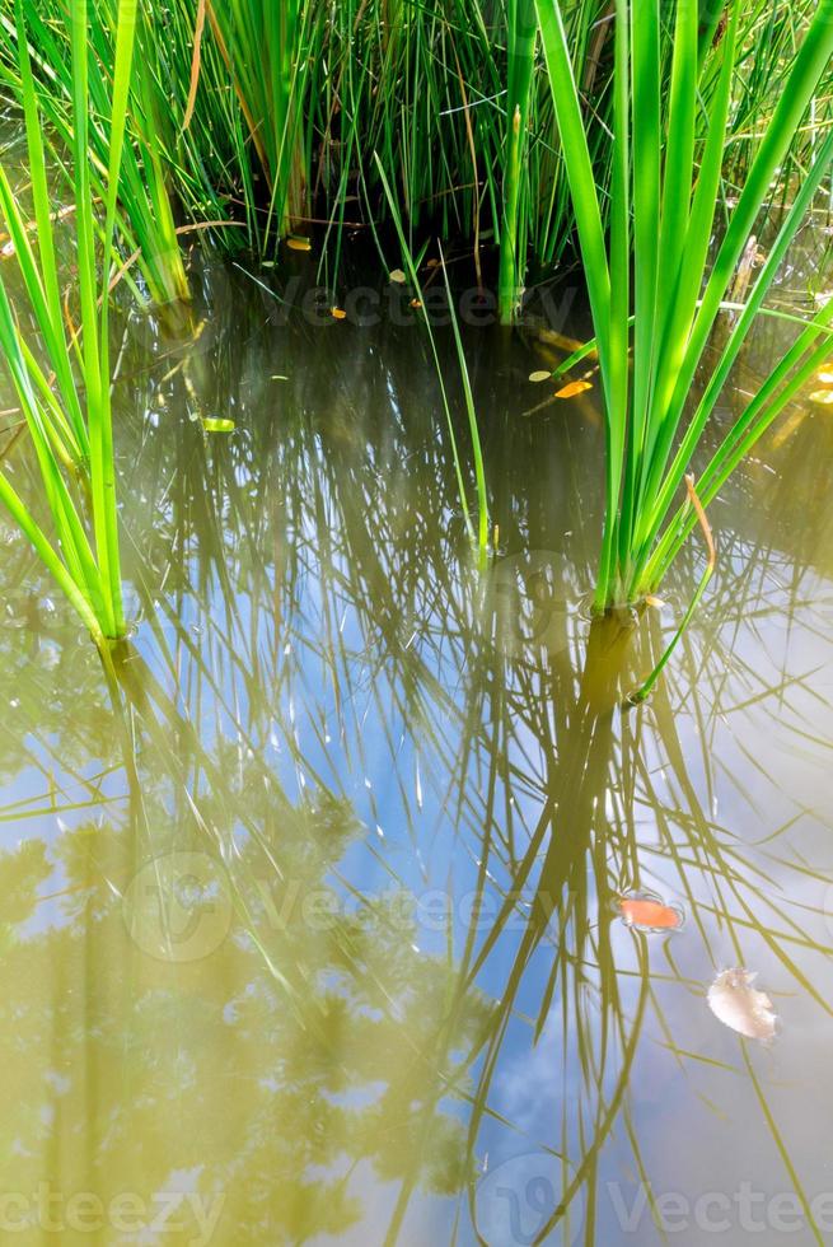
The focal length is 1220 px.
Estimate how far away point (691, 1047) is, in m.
1.022
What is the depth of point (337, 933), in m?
1.105
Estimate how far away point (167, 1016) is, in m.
1.052
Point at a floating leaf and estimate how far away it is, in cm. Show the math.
Position in the image: (742, 1004)
Edges: (716, 977), (771, 1037)
Size in pixels = √((771 − 716)² + (1037 − 977)²) = 81 px
Real size ≈ 7.0 cm
Depth = focal length × real size ÷ size in pixels = 1220 × 7.0 ÷ 81 = 105.4 cm
